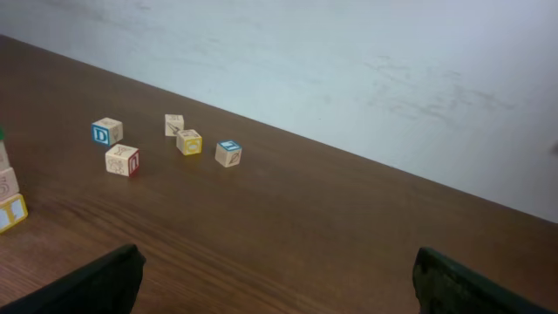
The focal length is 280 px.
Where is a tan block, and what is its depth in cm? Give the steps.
Location: (123, 155)
Endpoints: (119, 174), (125, 146)
Apparent span = sqrt((125 - 119)^2 + (174 - 146)^2) = 29 px
Real span: about 3.9 cm
Depth = focal length * real span / apparent span = 280 * 3.9 / 29 = 37.7 cm
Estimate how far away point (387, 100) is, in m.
0.559
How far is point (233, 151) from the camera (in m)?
0.454
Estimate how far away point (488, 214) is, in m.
0.523
